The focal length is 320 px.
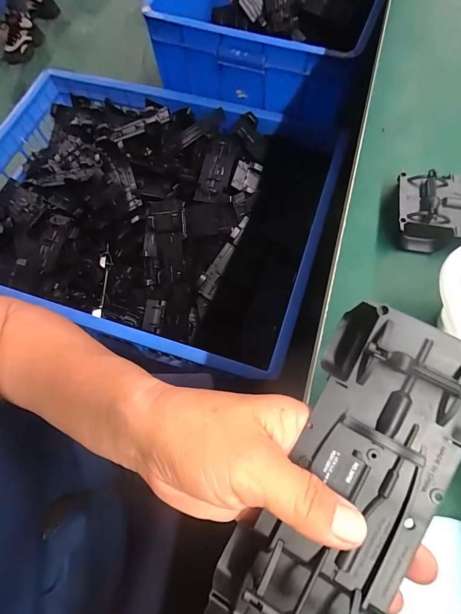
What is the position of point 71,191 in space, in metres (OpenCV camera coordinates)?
(-0.374, -0.269, 0.771)

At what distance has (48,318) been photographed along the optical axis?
26.1 cm

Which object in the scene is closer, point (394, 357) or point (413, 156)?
point (394, 357)

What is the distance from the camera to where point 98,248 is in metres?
0.770

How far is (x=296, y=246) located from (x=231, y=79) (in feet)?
1.455

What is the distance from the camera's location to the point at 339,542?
13.4 cm

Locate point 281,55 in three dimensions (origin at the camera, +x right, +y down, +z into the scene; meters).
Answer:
(0.106, -0.514, 0.674)

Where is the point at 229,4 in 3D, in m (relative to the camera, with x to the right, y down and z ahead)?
(-0.003, -0.831, 0.913)

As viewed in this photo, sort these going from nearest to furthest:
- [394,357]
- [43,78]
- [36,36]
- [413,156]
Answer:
[394,357] < [413,156] < [43,78] < [36,36]

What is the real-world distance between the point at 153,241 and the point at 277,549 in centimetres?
69.8

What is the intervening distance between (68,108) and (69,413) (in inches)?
41.77

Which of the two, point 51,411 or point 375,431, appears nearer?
point 375,431

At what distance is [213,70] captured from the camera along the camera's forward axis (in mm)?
777

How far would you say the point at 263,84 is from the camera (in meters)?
0.758

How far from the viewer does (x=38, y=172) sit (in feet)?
2.855

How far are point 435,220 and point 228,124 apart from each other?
0.690m

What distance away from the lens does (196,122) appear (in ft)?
2.779

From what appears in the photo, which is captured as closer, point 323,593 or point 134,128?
point 323,593

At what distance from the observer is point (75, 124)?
88.1 cm

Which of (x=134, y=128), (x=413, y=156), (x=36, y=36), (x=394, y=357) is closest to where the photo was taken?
(x=394, y=357)

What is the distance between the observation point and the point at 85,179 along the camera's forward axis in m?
0.766

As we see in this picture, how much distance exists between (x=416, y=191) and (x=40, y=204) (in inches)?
31.21

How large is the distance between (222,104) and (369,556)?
2.978 ft
